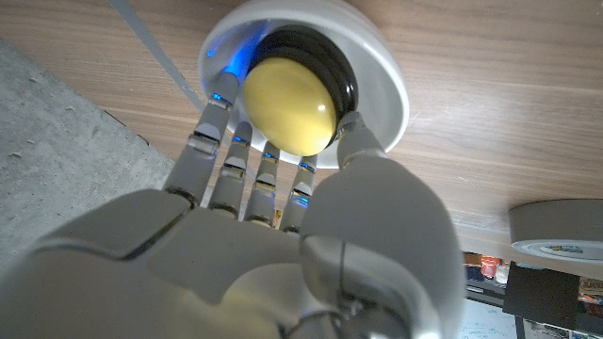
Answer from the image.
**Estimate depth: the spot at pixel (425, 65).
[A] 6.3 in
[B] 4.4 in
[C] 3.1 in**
[A] 6.3 in

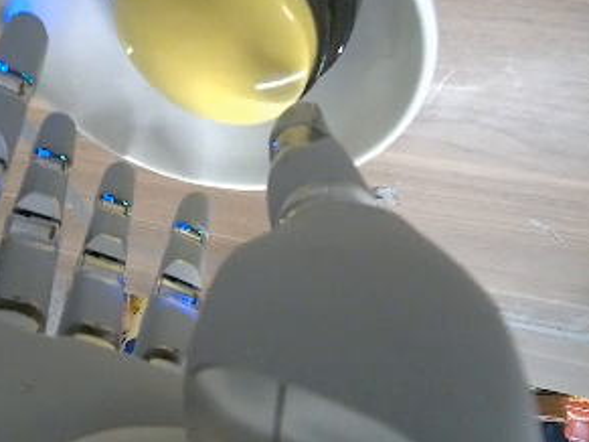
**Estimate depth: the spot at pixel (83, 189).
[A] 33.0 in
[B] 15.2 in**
[B] 15.2 in

